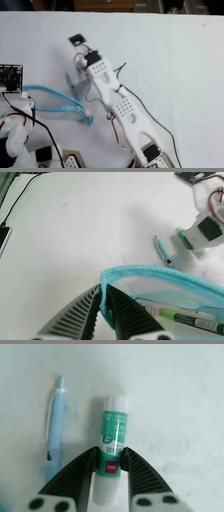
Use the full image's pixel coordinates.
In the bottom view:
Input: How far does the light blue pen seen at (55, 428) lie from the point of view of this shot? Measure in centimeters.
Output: Approximately 17.6 centimeters
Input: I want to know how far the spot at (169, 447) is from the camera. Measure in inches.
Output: Approximately 6.8 inches
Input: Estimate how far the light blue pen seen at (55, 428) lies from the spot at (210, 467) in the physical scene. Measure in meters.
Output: Approximately 0.177 meters
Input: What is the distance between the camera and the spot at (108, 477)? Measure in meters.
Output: Approximately 0.135 meters
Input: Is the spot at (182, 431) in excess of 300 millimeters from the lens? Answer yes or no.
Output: No
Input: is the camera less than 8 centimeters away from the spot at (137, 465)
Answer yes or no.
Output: No
